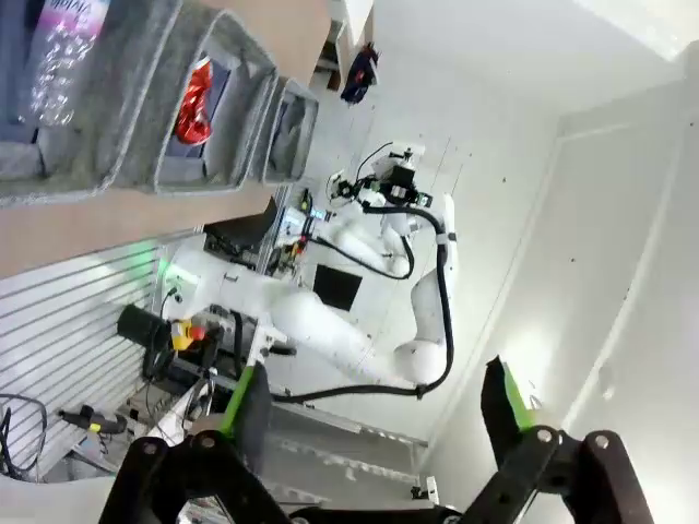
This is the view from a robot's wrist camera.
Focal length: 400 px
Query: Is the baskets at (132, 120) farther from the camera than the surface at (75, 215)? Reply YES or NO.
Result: NO
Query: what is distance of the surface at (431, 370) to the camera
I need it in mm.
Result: about 894 mm
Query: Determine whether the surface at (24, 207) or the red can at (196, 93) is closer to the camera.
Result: the surface at (24, 207)
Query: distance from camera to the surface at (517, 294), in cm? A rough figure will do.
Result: about 346 cm
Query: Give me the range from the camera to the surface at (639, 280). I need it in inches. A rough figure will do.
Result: about 71 in
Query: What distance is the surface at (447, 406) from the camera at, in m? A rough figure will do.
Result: about 4.08 m
